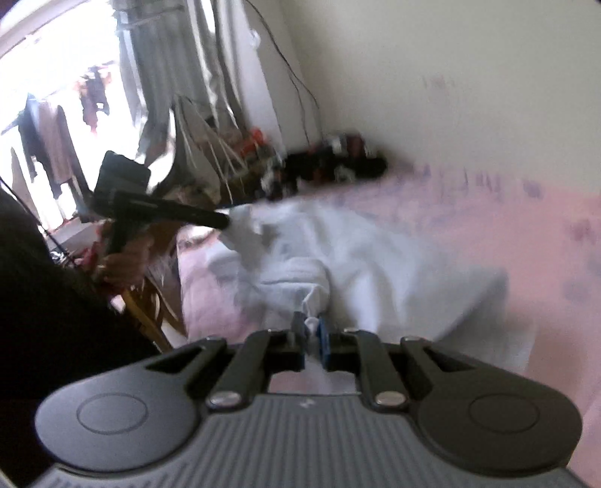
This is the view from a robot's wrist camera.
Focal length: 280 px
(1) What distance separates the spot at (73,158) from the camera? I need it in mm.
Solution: 1309 mm.
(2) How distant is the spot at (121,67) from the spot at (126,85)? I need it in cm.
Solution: 17.1 cm.
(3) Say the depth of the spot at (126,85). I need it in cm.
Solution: 148.0 cm.
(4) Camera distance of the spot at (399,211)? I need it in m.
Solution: 0.490 m.
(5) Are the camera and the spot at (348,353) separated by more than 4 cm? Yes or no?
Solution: Yes.
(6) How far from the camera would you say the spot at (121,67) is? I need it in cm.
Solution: 139.3 cm.
